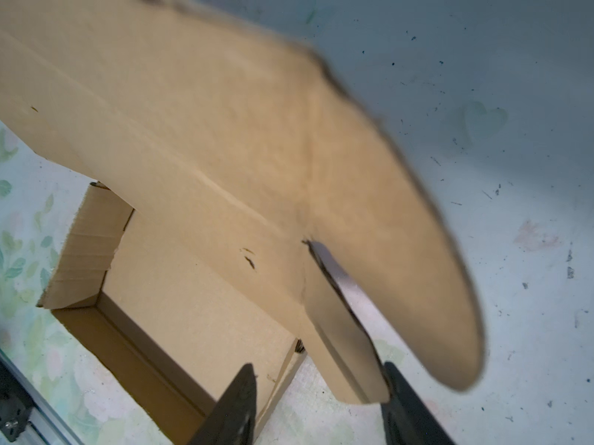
Relative to the camera, the spot at (33, 165) sits at a depth of 0.42 meters.
The spot at (404, 78) sits 0.24 meters from the camera.
Looking through the camera, the spot at (147, 371) is about 0.31 meters away.
The depth gap between the spot at (511, 17) and the farther spot at (112, 236) is 0.12 meters.
The spot at (36, 218) and the spot at (33, 165) are 0.08 meters apart.
